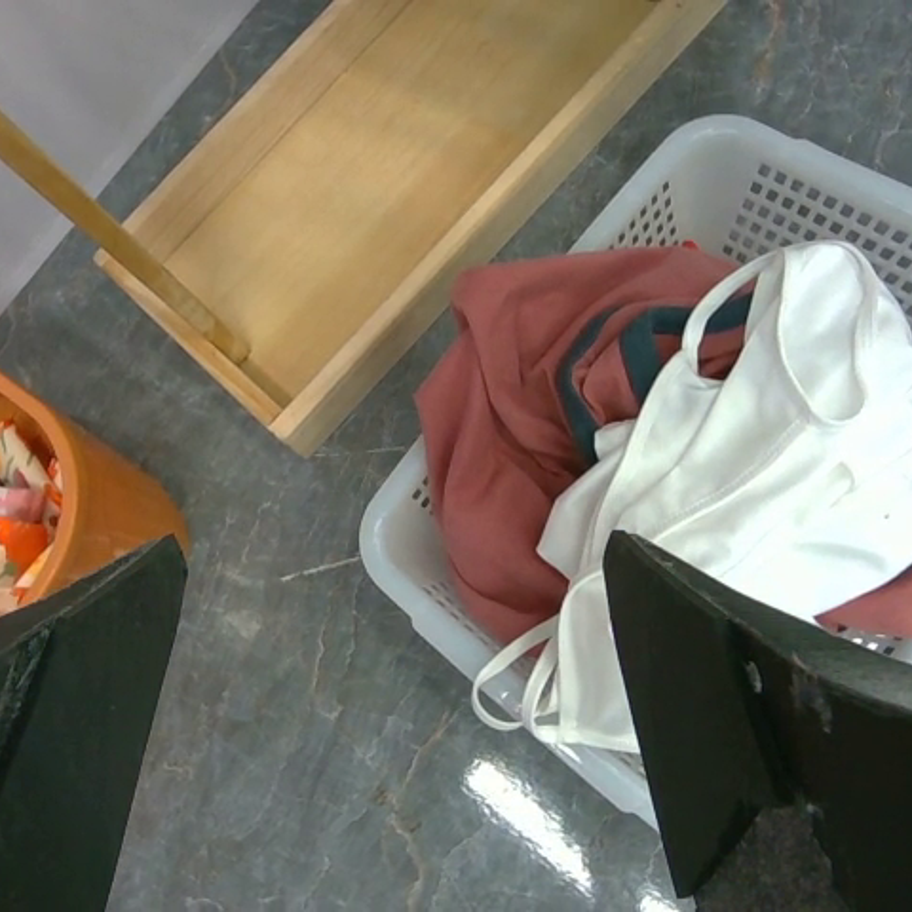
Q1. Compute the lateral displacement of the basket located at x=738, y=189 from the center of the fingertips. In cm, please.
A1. Right: 21.0 cm.

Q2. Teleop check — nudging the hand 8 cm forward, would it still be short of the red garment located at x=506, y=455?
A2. Yes.

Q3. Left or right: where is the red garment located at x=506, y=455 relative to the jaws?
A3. Right.

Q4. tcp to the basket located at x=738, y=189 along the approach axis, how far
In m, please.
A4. About 0.337 m.

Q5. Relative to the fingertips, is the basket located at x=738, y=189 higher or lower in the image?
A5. Higher.

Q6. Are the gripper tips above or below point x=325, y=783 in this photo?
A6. Above.

